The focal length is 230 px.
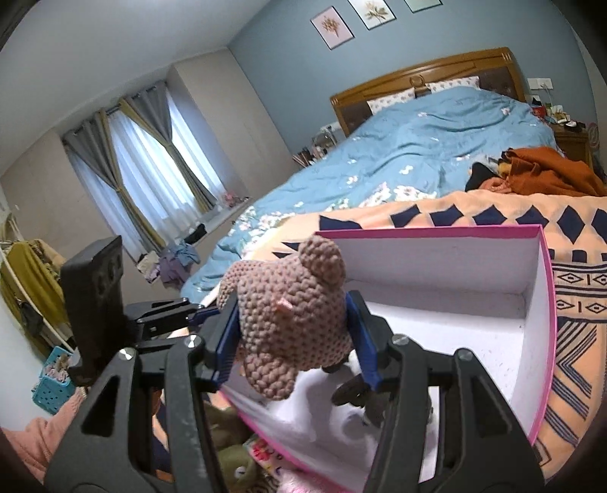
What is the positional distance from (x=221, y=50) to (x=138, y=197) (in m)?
2.118

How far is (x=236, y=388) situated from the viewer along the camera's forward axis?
9.17 inches

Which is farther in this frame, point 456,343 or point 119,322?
point 456,343

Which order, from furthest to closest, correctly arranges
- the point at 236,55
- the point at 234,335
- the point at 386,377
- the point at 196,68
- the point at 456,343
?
1. the point at 236,55
2. the point at 196,68
3. the point at 456,343
4. the point at 234,335
5. the point at 386,377

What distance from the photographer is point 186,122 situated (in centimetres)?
240.5

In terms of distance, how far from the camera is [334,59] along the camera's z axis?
5.633 ft

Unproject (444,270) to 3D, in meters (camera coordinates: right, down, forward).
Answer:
(0.177, 0.039, 0.231)

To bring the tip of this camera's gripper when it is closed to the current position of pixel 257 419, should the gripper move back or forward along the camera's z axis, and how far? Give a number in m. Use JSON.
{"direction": "forward", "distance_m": 0.034}

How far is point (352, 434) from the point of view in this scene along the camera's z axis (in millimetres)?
171

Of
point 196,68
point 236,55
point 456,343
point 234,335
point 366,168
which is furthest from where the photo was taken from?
point 236,55

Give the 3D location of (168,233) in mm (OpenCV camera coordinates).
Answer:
(-1395, -43, 2336)

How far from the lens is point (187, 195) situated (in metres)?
2.463

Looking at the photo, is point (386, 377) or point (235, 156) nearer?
point (386, 377)

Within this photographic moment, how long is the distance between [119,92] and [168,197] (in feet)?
4.621

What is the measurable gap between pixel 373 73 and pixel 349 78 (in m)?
0.253

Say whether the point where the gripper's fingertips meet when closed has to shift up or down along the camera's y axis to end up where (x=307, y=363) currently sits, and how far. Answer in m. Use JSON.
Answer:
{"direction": "down", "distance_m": 0.018}

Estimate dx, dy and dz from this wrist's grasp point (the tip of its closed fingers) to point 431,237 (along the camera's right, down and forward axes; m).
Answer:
(0.145, -0.036, 0.087)

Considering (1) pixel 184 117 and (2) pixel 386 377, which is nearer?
(2) pixel 386 377

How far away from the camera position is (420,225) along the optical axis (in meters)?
0.362

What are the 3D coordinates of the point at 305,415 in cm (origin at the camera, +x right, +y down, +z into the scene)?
(1.3, 20.9, 21.6)

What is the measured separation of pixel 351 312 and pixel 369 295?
24.3 cm

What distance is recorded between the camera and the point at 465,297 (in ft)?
0.732

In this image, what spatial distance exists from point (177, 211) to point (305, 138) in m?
1.720

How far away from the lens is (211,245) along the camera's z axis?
222.5cm

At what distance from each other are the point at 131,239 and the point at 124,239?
0.290 feet

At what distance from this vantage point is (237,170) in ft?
8.183

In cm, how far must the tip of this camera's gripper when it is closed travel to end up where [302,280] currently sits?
4.0
